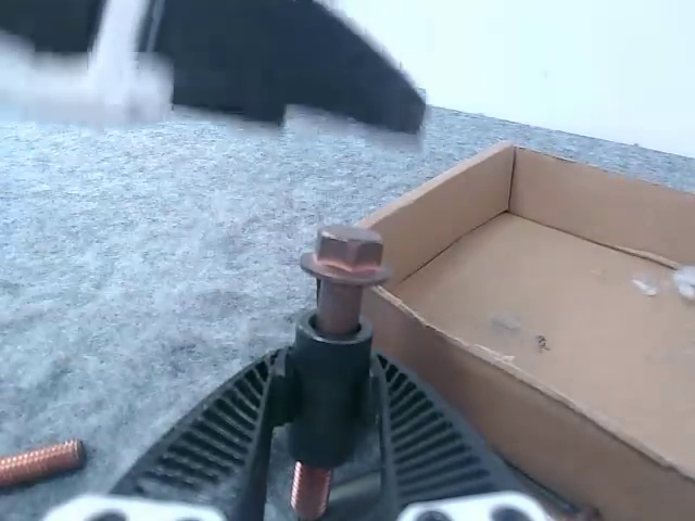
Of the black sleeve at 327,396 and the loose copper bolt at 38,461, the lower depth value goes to the black sleeve.
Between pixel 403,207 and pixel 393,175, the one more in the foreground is pixel 403,207.
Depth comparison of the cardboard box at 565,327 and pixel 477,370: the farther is the cardboard box at 565,327.
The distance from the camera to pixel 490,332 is 235 millimeters.
